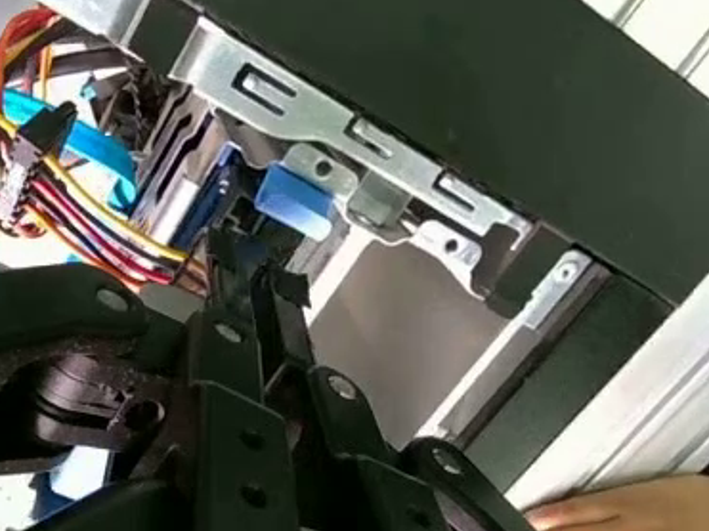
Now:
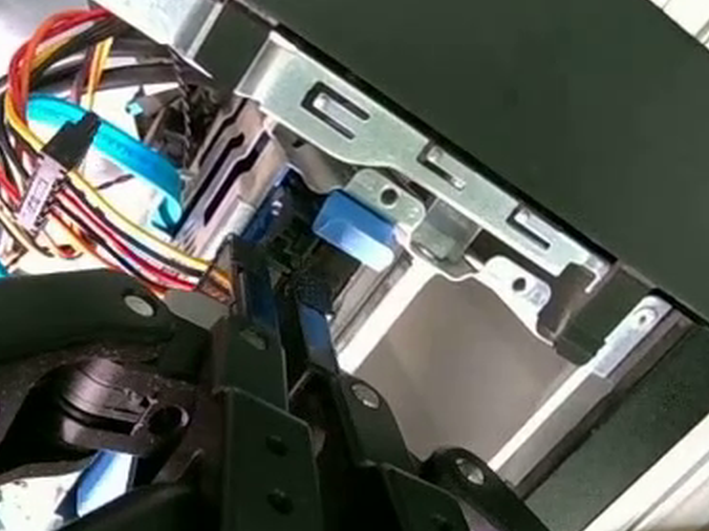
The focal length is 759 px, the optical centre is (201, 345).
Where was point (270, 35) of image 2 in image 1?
[198, 21]
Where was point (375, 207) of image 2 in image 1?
[312, 179]
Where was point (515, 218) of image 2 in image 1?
[439, 184]
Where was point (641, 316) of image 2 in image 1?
[564, 269]
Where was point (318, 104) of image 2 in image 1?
[247, 84]
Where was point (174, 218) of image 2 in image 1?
[129, 198]
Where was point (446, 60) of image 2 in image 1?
[363, 38]
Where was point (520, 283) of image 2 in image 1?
[452, 244]
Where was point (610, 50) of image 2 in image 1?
[515, 22]
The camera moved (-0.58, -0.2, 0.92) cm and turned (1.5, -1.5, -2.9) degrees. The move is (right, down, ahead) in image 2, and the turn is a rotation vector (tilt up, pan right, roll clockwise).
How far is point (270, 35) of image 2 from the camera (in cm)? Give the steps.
In image 1: (198, 21)
Lens distortion: small
With the camera's turn undone = (198, 21) rotated by (-1.5, 1.5, 2.9) degrees = (234, 45)
Parallax in x = 234 - 270 = -36 px
Pixels from centre = 234 - 201 = 33 px
Depth = (focal length × move right - pixels from centre × move ahead) / parallax = (759 × (-0.58) - 33 × 0.92) / (-36) = (-440.22 - 30.36) / (-36) = -470.58 / (-36) = 13.1 cm
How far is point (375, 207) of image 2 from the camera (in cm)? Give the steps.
In image 1: (312, 179)
Lens distortion: small
With the camera's turn undone = (312, 179) rotated by (-1.5, 1.5, 2.9) degrees = (339, 205)
Parallax in x = 339 - 375 = -36 px
Pixels from centre = 339 - 201 = 138 px
Depth = (focal length × move right - pixels from centre × move ahead) / parallax = (759 × (-0.58) - 138 × 0.92) / (-36) = (-440.22 - 126.96) / (-36) = -567.18 / (-36) = 15.8 cm
